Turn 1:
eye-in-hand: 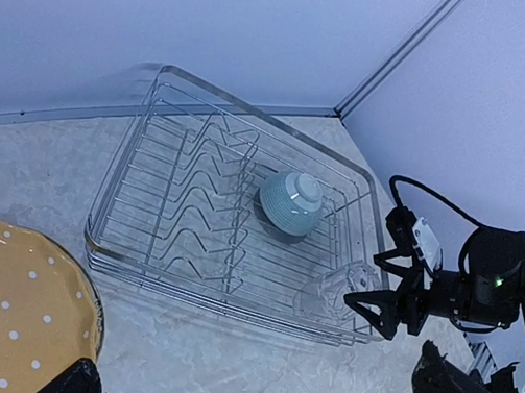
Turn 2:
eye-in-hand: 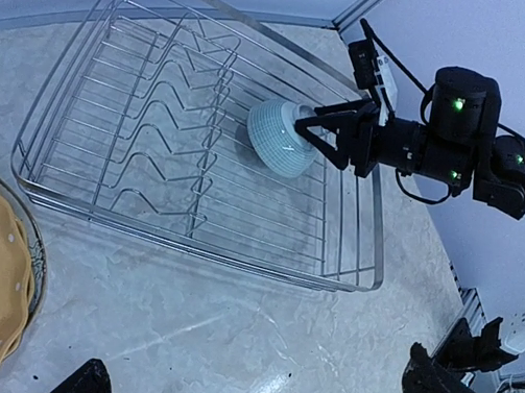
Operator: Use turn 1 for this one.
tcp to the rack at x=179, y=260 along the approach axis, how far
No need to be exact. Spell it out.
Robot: thirty-two centimetres
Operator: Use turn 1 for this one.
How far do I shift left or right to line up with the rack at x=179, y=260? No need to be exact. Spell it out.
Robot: left by nine centimetres
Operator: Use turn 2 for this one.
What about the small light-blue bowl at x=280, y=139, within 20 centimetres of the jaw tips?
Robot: no
